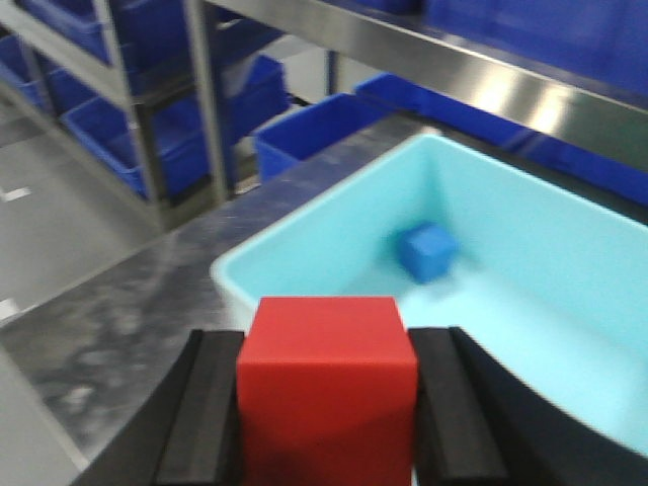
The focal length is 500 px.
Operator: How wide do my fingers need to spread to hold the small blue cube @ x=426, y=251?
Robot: I'd say 5.2 cm.
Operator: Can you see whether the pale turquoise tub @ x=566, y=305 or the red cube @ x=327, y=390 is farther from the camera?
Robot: The farther one is the pale turquoise tub.
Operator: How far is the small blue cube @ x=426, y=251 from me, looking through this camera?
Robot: Depth: 41.6 cm.
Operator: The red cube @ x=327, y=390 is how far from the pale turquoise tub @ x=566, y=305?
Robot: Just about 37.2 cm.
